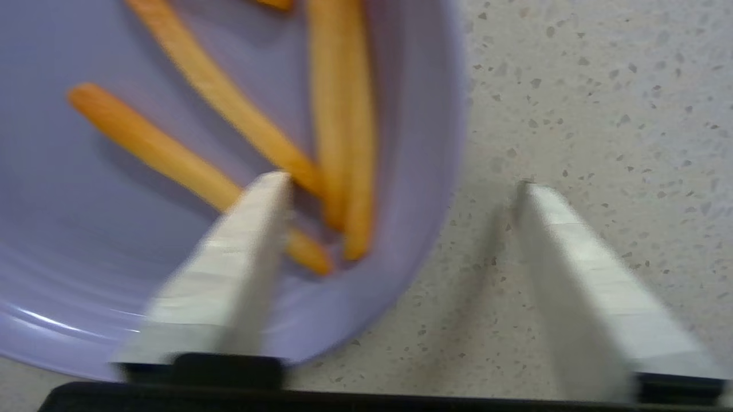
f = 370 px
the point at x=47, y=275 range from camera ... 15.6 centimeters
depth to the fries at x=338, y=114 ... 12.2 centimeters
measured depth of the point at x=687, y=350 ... 7.1 centimeters
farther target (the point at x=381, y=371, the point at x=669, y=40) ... the point at x=381, y=371
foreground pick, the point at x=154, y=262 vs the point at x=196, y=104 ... the point at x=196, y=104
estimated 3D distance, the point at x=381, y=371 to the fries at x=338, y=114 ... 13.1 centimeters
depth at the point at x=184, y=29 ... 11.9 centimeters
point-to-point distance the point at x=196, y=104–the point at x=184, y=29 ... 2.4 centimeters
